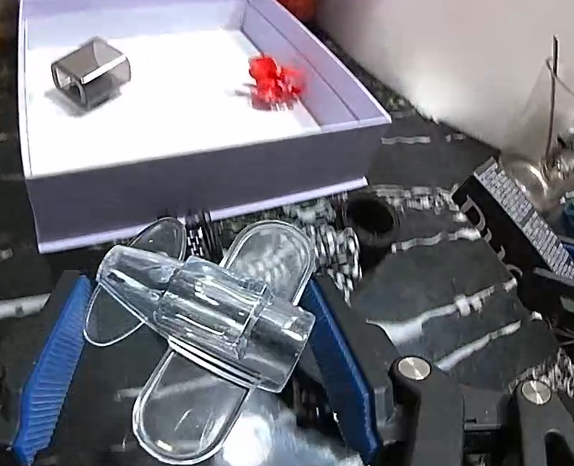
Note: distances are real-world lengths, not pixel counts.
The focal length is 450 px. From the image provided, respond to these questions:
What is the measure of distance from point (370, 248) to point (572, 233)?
0.241 meters

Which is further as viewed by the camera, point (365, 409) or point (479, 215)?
point (479, 215)

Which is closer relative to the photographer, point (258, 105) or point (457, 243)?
point (457, 243)

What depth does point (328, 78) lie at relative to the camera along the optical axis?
0.323 meters

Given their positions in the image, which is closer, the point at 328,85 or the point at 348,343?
the point at 348,343

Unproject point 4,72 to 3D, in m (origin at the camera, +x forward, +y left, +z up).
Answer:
(0.307, 0.240, 0.134)

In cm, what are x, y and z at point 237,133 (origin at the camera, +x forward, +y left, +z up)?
(31.9, 3.6, 7.3)

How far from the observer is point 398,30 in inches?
15.03

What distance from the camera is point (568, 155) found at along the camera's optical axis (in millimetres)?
301

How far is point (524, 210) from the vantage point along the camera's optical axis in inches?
7.07

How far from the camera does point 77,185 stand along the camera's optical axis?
19.9 cm

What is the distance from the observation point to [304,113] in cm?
35.2

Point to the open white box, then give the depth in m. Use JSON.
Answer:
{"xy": [195, 168], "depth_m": 0.229}

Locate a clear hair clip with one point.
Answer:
(206, 313)

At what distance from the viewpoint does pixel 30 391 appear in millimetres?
68

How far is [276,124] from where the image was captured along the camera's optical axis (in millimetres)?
336

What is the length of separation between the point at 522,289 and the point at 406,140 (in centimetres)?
22.5

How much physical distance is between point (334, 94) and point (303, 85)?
4.0 cm
